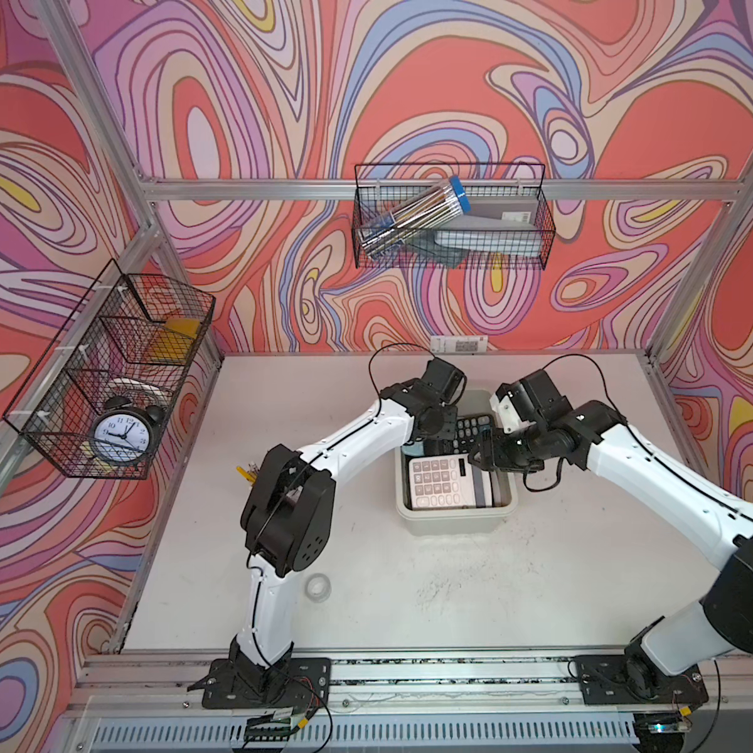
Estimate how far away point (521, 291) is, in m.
1.131
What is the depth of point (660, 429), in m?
1.084
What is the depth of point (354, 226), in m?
0.802
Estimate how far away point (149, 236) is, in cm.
93.7
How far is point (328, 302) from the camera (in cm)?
114.5
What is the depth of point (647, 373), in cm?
120.8
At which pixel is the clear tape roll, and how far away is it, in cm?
(317, 586), 84.9 cm
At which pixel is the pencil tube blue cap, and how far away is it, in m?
(448, 200), 0.791 m
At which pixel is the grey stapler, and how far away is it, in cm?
(502, 234), 89.8 cm
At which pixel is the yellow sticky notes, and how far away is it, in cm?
(174, 342), 79.9 cm
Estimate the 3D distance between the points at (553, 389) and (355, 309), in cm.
65.5
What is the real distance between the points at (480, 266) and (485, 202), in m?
0.195
